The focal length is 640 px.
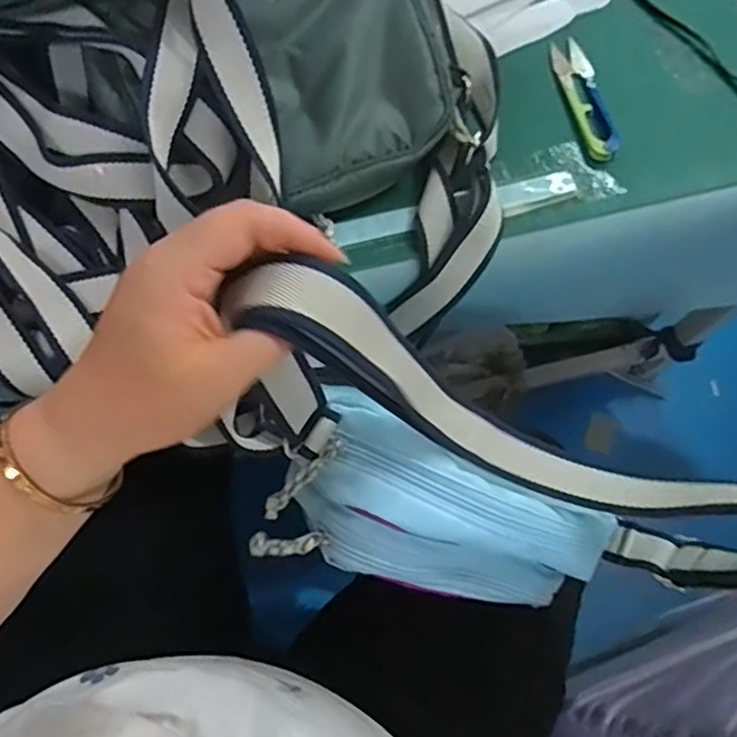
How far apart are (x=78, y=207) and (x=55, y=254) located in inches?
1.32

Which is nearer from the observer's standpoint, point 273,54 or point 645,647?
point 273,54

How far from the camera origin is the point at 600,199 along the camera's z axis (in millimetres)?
475

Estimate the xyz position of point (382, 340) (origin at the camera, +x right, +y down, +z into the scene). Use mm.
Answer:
(6, -12, 292)

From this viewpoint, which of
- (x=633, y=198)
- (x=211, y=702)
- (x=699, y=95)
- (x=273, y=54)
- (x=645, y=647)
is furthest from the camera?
(x=645, y=647)

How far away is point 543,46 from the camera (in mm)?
534

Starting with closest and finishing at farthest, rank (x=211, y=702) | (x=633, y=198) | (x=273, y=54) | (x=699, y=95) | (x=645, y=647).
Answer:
(x=211, y=702)
(x=273, y=54)
(x=633, y=198)
(x=699, y=95)
(x=645, y=647)

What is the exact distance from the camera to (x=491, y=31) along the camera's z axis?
0.537m

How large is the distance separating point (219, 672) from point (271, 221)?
0.296 metres

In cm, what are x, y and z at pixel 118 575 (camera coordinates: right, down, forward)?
(-23.4, 19.4, 57.4)

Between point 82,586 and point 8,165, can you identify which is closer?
point 8,165

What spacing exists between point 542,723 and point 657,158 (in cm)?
44.6

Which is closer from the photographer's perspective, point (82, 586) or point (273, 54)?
point (273, 54)

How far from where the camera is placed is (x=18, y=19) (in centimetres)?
35.9

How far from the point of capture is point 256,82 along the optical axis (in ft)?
1.237

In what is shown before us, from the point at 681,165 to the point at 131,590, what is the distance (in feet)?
1.903

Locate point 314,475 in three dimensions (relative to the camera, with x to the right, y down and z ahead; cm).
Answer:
(-3.3, 6.5, 37.9)

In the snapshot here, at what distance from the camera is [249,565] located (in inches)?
23.71

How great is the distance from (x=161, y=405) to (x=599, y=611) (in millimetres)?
1019

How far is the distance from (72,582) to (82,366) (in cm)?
39.8

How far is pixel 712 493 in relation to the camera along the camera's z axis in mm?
386

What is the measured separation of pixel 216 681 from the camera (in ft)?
1.259

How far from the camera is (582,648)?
0.991 metres
